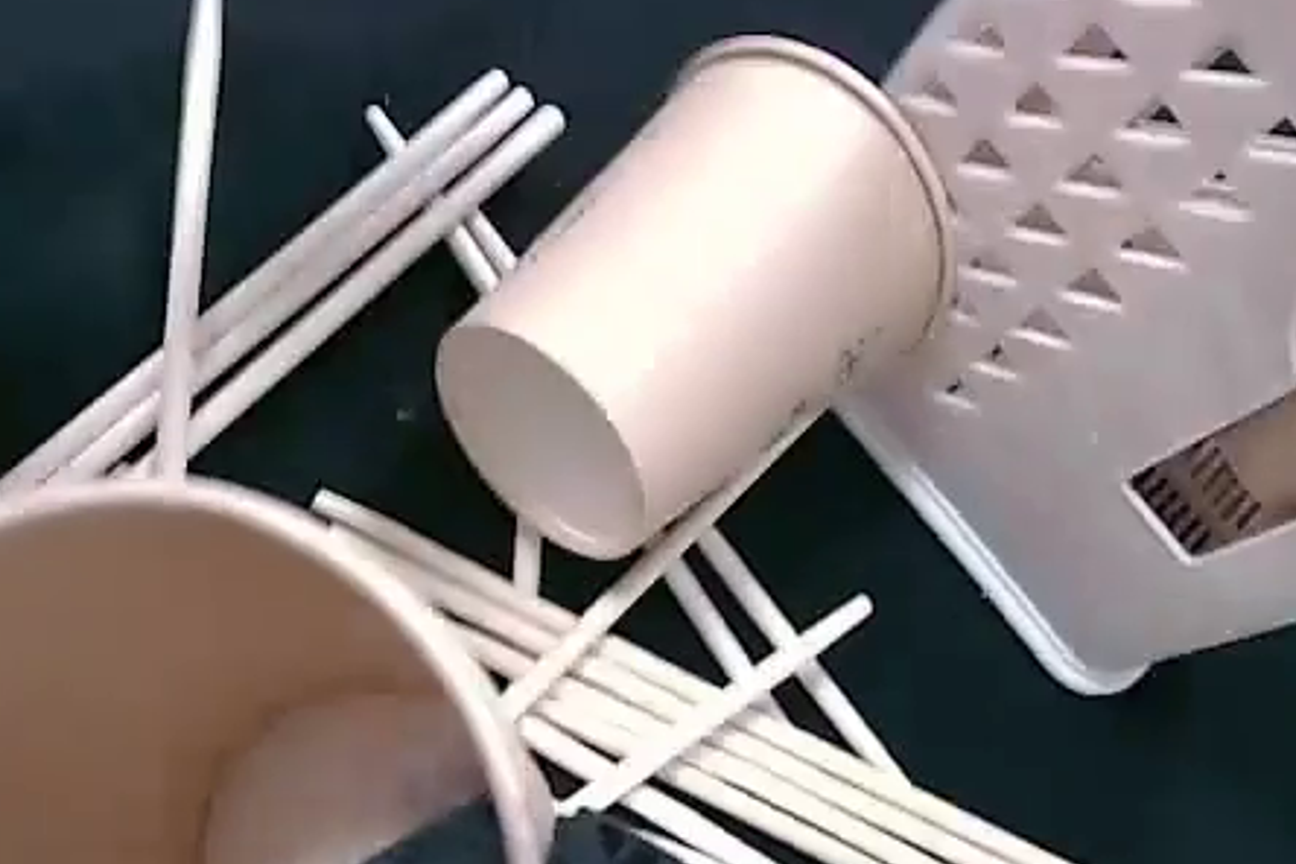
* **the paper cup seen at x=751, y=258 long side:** 101 millimeters.
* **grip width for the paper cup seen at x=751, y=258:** 59 millimeters.
